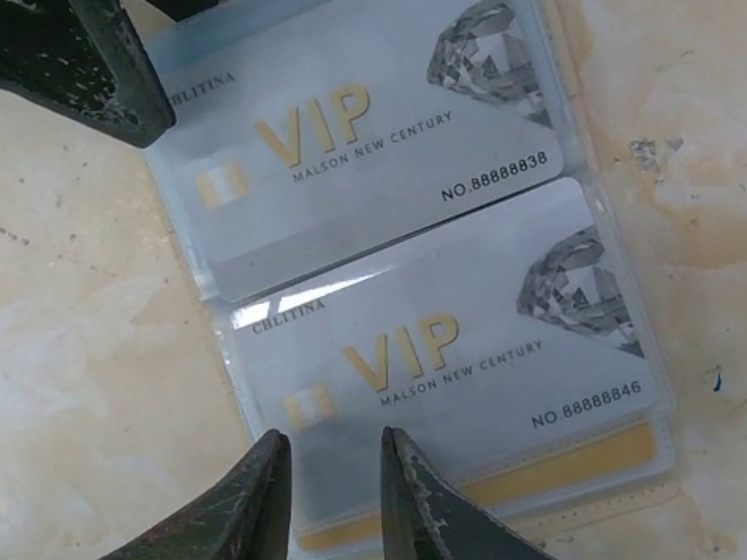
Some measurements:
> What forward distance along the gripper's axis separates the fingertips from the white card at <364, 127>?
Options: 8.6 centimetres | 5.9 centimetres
5.9 centimetres
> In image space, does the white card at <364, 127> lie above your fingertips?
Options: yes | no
yes
